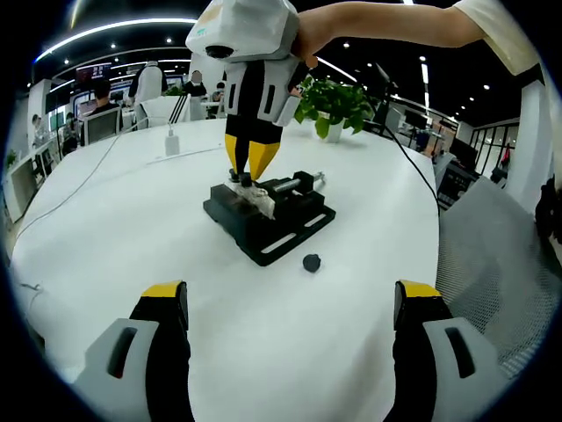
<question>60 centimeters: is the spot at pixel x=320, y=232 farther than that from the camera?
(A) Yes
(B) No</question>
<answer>B</answer>
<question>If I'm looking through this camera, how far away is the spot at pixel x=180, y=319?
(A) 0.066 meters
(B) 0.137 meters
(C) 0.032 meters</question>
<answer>A</answer>
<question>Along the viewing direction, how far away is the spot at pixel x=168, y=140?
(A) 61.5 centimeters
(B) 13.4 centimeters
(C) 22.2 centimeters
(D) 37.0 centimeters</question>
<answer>D</answer>
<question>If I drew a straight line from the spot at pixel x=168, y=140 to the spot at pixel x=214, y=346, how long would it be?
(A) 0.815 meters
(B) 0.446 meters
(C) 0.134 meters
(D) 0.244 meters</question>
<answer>B</answer>
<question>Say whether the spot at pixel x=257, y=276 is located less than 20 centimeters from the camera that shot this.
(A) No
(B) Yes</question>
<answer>B</answer>
